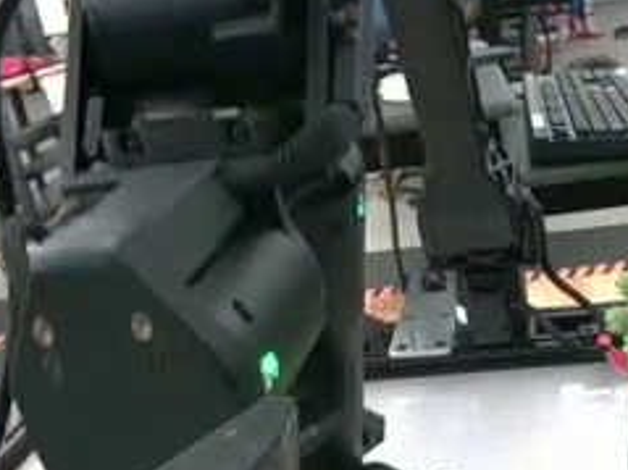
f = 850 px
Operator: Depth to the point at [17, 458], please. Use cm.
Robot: about 65.2 centimetres
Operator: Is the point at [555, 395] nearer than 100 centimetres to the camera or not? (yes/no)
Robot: yes
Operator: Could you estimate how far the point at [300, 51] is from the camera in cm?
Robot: about 21.5 centimetres
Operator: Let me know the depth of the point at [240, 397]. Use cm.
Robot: about 17.5 centimetres
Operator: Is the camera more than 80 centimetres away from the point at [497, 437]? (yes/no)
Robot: no
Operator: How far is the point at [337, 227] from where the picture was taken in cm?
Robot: about 23.9 centimetres
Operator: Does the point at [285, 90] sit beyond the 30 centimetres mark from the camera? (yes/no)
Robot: no
